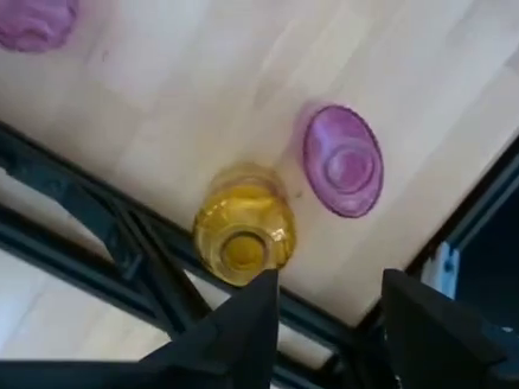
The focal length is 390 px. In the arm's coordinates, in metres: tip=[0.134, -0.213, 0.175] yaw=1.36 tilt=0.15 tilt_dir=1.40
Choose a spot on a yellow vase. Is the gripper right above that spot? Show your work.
Yellow vase: pixel (244, 223)
Going straight down, the gripper lands at: (269, 158)
Error right in the picture ≈ -0.022 m
Error up in the picture ≈ -0.018 m
Picture right, in the arm's axes = (cos(yaw), sin(yaw)) = (cos(1.36), sin(1.36)) = (0.209, 0.978)
Picture up, in the arm's axes = (-sin(yaw), cos(yaw)) = (-0.978, 0.209)
Move = error right × picture right + error up × picture up = -0.022 × (0.209, 0.978) + (-0.018) × (-0.978, 0.209) = (0.013, -0.025) m
Goal = tip + move = (0.134, -0.213) + (0.013, -0.025) = (0.147, -0.238) m
Distance to move = √(0.013² + (-0.025)²) = 0.028 m
Lined up (within 0.02 m)? 0.028 ≥ 0.02, so no
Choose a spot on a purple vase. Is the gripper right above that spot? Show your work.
Purple vase: pixel (12, 18)
Going straight down, the gripper lands at: (269, 158)
Error right in the picture ≈ -0.141 m
Error up in the picture ≈ 0.089 m
Picture right, in the arm's axes = (cos(yaw), sin(yaw)) = (cos(1.36), sin(1.36)) = (0.209, 0.978)
Picture up, in the arm's axes = (-sin(yaw), cos(yaw)) = (-0.978, 0.209)
Move = error right × picture right + error up × picture up = -0.141 × (0.209, 0.978) + 0.089 × (-0.978, 0.209) = (-0.117, -0.119) m
Goal = tip + move = (0.134, -0.213) + (-0.117, -0.119) = (0.017, -0.332) m
Distance to move = √((-0.117)² + (-0.119)²) = 0.167 m
Lined up (within 0.02 m)? 0.167 ≥ 0.02, so no
